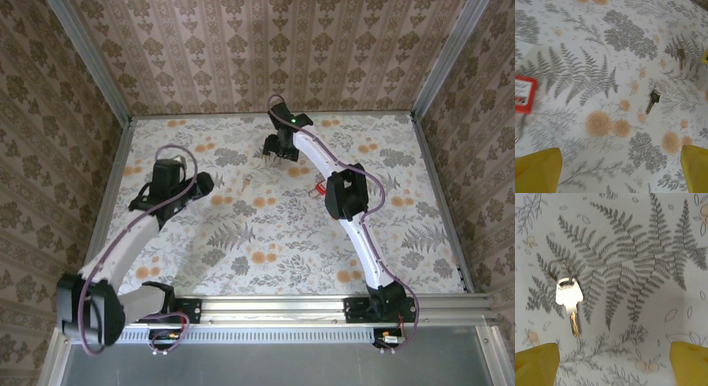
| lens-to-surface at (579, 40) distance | 26.6 centimeters |
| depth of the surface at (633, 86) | 28.8 centimeters |
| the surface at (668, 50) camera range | 34.7 centimeters |
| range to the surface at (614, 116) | 25.9 centimeters |
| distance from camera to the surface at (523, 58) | 22.5 centimeters |
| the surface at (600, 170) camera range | 23.1 centimeters |
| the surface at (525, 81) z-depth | 20.1 centimeters |
